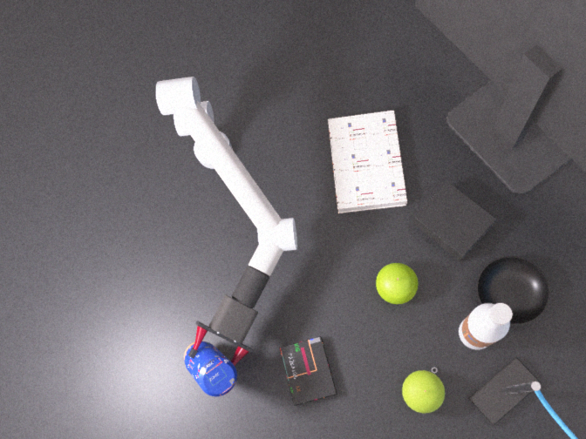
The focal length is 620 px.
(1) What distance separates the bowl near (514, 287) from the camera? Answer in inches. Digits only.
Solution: 44.4
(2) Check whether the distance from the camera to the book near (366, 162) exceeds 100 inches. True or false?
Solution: false
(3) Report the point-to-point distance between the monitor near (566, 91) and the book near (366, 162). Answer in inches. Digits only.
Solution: 14.8
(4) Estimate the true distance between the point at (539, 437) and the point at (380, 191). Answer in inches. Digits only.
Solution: 20.0
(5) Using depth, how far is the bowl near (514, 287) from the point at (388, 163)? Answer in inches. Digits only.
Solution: 12.8
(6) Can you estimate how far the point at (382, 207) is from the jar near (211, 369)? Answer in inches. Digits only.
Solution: 18.1
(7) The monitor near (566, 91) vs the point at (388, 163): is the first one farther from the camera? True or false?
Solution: false
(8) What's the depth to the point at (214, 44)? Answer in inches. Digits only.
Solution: 53.7
